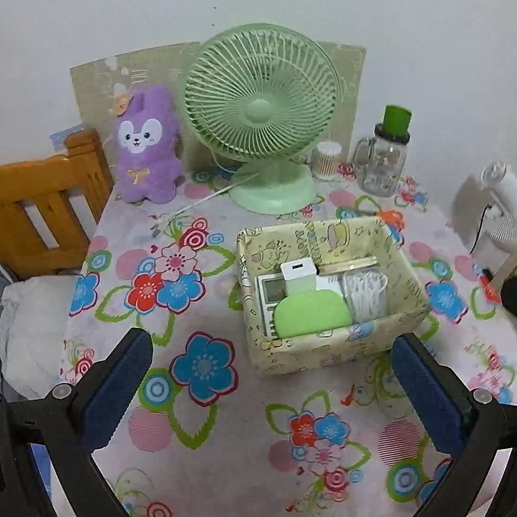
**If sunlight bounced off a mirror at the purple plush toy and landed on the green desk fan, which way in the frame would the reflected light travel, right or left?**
right

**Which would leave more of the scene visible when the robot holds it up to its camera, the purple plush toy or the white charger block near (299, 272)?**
the white charger block

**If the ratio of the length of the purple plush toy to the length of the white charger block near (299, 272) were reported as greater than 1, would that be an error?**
no

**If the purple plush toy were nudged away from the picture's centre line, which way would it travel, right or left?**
left

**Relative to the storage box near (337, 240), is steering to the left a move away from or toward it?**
away from

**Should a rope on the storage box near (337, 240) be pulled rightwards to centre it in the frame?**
no

